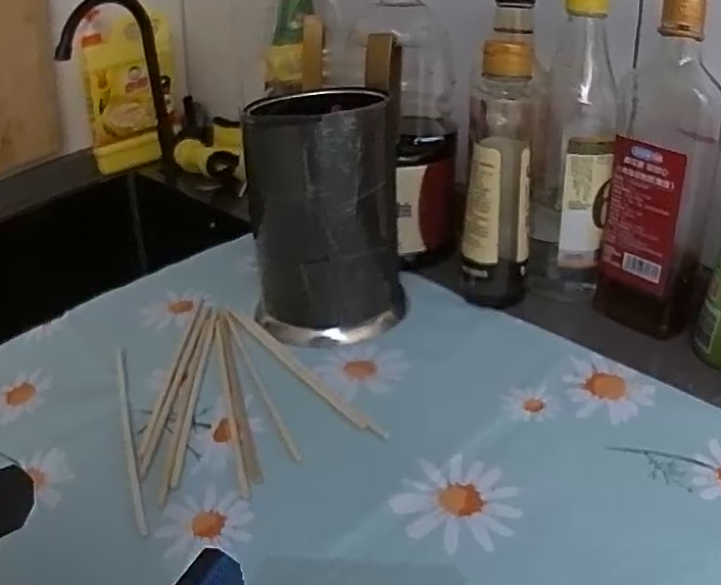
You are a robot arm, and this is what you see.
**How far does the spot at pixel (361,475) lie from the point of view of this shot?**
13.0 in or so.

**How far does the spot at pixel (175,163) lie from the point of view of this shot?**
35.4 in or so.

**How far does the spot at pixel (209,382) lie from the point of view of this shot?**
16.6 in or so.

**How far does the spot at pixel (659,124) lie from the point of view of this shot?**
15.0 in or so.

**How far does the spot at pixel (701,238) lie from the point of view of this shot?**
15.5 in or so.

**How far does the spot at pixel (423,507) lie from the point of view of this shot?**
12.0 in or so.

